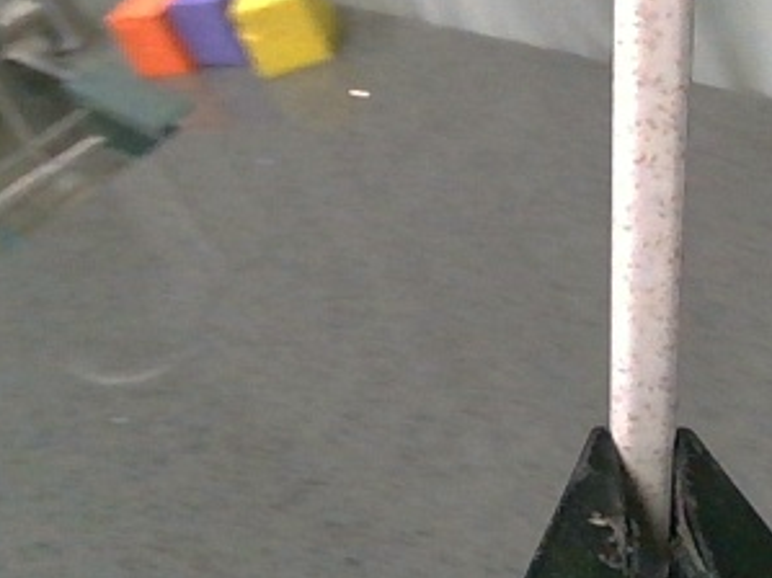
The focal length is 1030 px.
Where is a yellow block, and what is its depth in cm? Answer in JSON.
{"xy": [285, 21], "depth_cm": 77.1}
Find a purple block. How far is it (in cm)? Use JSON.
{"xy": [200, 16], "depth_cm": 79.3}
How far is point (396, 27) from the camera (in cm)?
80.9
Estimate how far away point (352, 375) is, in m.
0.53
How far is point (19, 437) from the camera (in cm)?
56.2
